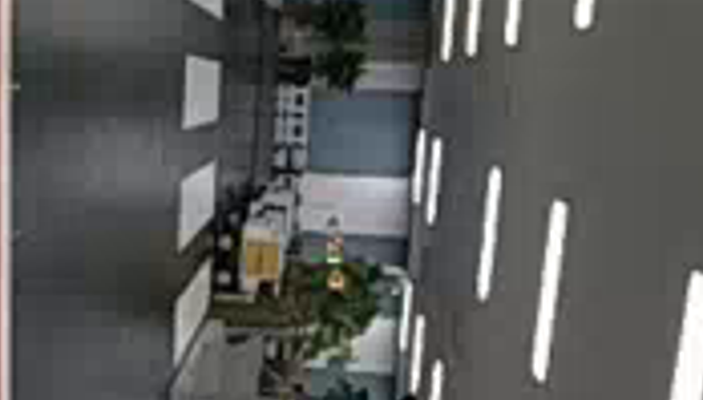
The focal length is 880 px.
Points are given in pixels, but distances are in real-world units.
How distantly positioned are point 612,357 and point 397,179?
31.408 ft

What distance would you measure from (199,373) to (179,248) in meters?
1.461

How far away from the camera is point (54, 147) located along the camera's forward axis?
349.1 cm

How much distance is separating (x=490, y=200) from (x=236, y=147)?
9.494 ft

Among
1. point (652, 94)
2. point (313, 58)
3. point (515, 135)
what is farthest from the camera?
point (313, 58)

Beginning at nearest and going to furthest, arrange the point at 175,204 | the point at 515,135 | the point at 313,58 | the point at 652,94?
the point at 652,94
the point at 175,204
the point at 515,135
the point at 313,58

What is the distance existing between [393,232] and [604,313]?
9349 mm

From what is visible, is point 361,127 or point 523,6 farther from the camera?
point 361,127

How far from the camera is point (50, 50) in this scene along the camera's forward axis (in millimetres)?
3389

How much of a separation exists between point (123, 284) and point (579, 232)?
117.62 inches

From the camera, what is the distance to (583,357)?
568.4 centimetres

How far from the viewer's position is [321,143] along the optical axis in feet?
48.059

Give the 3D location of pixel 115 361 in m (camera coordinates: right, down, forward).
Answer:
(-1.328, 0.912, 4.765)

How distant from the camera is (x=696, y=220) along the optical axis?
425.5cm

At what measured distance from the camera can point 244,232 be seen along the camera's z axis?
893.6 cm

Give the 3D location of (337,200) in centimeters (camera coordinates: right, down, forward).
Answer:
(-28.7, 1.0, 1470.4)

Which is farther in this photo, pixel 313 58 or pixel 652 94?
pixel 313 58

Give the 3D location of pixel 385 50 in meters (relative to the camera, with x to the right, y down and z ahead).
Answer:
(0.466, -2.356, 14.486)

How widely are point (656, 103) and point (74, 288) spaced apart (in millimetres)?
3084

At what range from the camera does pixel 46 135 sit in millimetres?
3401

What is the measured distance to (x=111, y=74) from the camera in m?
4.398

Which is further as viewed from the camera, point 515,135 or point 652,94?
point 515,135

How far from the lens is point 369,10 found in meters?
14.439
